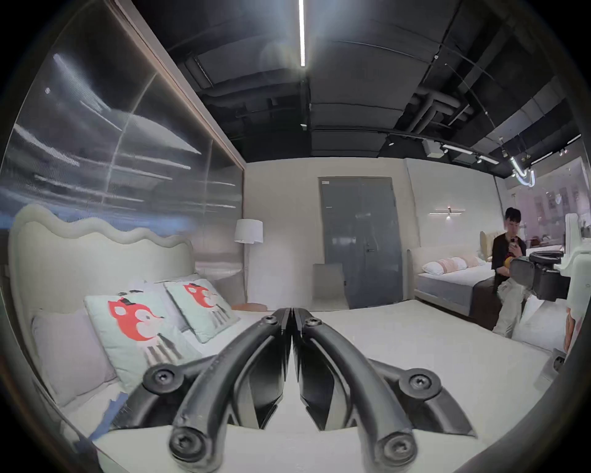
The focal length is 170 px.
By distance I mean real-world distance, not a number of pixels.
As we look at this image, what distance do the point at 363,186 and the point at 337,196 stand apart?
53.6 cm

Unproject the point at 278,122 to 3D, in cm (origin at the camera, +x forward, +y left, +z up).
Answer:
(318.3, 36.6, 239.3)

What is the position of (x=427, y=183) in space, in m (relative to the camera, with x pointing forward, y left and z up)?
(2.843, -2.703, 1.090)

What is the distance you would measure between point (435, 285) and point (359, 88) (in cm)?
277.0

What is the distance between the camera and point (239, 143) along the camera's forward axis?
10.703ft

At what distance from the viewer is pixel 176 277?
1141mm

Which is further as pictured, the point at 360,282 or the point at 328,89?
the point at 360,282

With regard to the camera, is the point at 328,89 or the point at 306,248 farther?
the point at 306,248

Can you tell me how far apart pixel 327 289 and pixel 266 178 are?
2220mm

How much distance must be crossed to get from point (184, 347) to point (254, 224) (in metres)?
1.785

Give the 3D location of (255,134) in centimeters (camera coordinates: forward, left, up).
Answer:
(324.1, 85.5, 215.4)

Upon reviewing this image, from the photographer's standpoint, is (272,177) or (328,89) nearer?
(328,89)

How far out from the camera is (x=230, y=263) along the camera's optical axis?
2.348 meters

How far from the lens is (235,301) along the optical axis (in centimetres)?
230.9

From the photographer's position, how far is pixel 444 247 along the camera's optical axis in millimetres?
2521

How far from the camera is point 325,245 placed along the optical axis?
288.8 cm

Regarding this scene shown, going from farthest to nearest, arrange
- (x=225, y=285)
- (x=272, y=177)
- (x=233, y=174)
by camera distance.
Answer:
(x=272, y=177) > (x=233, y=174) > (x=225, y=285)

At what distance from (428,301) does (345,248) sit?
1.646m

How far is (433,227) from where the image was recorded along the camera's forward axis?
2740 millimetres

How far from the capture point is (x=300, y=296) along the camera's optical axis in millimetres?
2801

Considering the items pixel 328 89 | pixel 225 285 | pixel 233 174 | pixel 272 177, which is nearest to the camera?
pixel 328 89

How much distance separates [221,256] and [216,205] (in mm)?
664

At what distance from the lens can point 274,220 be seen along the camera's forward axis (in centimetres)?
298.7
